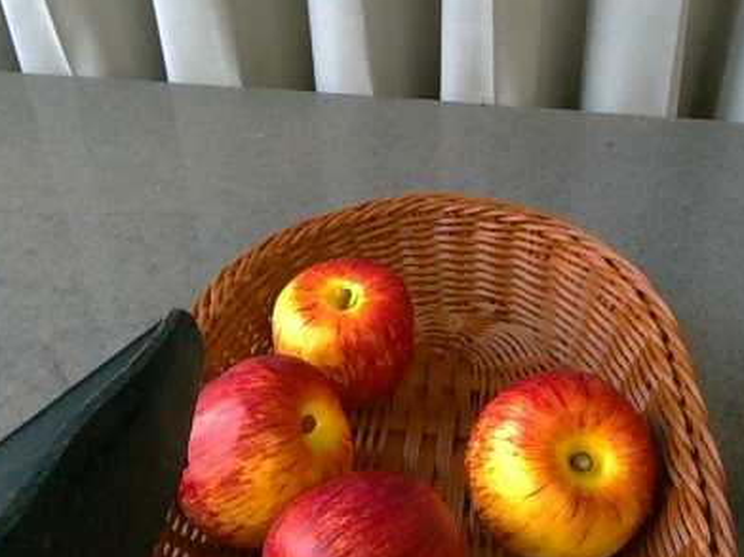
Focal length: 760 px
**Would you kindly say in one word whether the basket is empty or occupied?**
Occupied

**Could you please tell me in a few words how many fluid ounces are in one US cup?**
Eight US fluid ounces

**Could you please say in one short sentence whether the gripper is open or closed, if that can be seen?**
Only one dark finger-like part is visible at the left edge, so I can't tell whether the gripper is open or closed.

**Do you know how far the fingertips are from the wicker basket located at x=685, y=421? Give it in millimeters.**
~231 mm

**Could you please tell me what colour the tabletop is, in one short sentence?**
The tabletop is grey.

